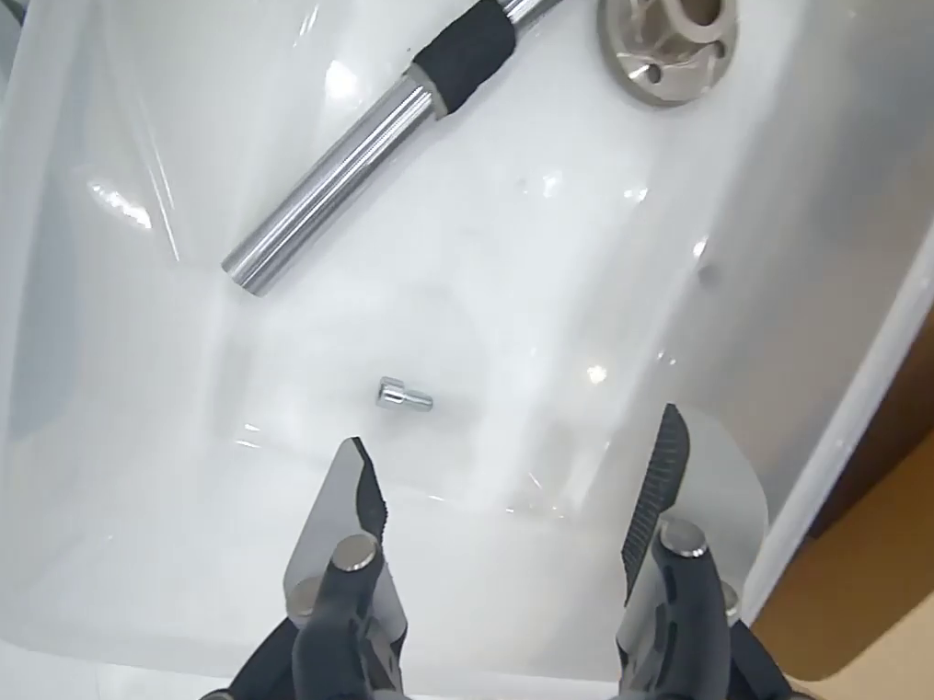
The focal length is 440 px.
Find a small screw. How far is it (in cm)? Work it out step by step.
Position in the image: (401, 394)
Edges: (378, 390), (433, 401)
Apparent size = sqrt((433 - 378)^2 + (401 - 390)^2) = 56 px
True size ≈ 2.2 cm
Depth = focal length * true size / apparent size = 440 * 2.2 / 56 = 17.3 cm
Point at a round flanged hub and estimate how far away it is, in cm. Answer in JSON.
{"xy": [671, 13], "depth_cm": 14.7}
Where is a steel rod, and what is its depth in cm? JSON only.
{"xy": [324, 197], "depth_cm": 15.5}
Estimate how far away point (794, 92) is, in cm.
16.5
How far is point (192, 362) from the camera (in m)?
0.165
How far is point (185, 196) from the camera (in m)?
0.150
